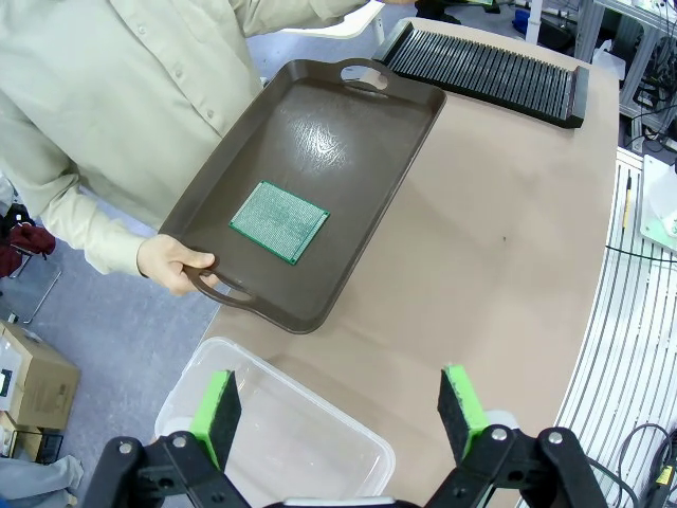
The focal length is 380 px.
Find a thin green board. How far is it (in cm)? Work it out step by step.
Location: (276, 219)
Endpoints: (263, 245), (293, 195)
Size in pixels = √((293 - 263)² + (245 - 195)²) = 58 px
Real size ≈ 8.3 cm
Distance = focal length · real size / size in pixels = 380 · 8.3 / 58 = 54.4 cm
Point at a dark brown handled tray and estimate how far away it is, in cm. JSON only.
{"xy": [336, 142], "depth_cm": 54.7}
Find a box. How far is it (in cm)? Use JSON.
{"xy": [48, 378], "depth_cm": 141.8}
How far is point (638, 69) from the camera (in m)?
1.238
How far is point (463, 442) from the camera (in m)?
0.101
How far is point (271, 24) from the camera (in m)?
0.601
